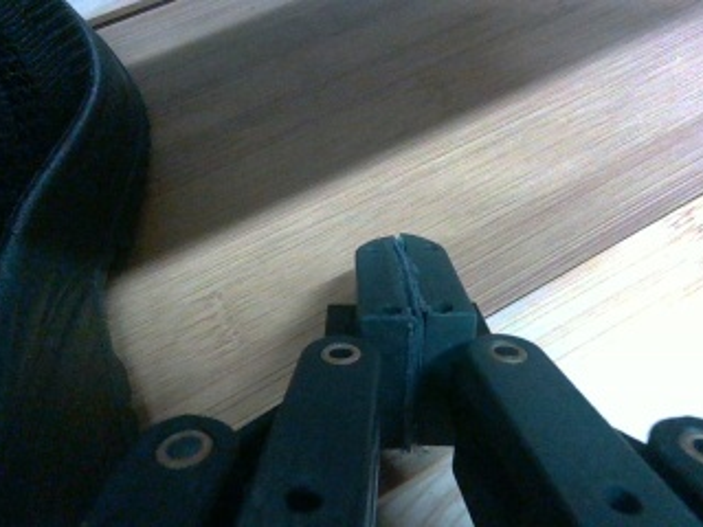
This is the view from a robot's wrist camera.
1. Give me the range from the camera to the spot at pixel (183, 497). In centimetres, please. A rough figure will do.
approx. 5 centimetres
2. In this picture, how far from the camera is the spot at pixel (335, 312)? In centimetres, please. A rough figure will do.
approx. 9 centimetres
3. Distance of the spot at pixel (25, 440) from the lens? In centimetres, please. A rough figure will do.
approx. 8 centimetres
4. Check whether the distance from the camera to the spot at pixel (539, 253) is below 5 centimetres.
no
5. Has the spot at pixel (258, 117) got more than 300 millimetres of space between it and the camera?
no
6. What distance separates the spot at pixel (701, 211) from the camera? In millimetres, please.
approx. 123 millimetres
